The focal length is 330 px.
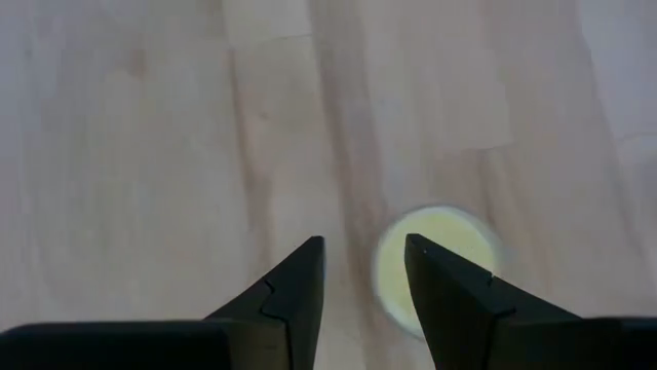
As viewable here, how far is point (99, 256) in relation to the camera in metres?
0.171

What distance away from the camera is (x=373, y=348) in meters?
0.158

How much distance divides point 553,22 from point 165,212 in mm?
228

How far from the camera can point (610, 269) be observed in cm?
15.6

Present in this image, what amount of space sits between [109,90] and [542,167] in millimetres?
234

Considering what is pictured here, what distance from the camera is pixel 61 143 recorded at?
0.181 metres

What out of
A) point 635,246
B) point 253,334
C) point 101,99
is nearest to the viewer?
point 253,334

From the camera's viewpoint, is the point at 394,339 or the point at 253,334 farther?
the point at 394,339

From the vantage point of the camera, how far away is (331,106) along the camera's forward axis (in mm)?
175

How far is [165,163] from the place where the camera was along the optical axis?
176 millimetres

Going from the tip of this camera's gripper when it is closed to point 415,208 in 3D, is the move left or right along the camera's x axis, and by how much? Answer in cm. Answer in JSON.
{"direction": "right", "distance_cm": 3.2}

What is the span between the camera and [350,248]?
0.165 m

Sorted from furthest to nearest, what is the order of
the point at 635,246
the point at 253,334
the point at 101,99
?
the point at 101,99 → the point at 635,246 → the point at 253,334

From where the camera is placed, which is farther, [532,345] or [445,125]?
[445,125]

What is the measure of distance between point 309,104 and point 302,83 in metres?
0.012

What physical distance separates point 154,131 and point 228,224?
66mm

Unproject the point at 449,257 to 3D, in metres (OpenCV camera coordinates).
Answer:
(0.030, 0.018, 0.085)

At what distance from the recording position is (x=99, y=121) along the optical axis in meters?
0.182

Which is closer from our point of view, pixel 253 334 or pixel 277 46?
pixel 253 334

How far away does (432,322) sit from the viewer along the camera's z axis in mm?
85

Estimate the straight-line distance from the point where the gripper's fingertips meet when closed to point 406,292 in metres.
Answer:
0.065

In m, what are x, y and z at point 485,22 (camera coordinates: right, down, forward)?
(0.083, -0.089, 0.177)

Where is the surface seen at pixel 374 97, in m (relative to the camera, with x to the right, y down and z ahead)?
(0.023, -0.048, 0.175)

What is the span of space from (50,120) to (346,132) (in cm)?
16.5

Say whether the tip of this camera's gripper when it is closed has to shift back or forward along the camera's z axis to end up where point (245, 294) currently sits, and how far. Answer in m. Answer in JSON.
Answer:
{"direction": "back", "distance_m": 0.042}

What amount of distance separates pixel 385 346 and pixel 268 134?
0.121m

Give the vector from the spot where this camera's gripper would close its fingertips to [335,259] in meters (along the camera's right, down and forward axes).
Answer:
(-0.008, 0.016, 0.055)
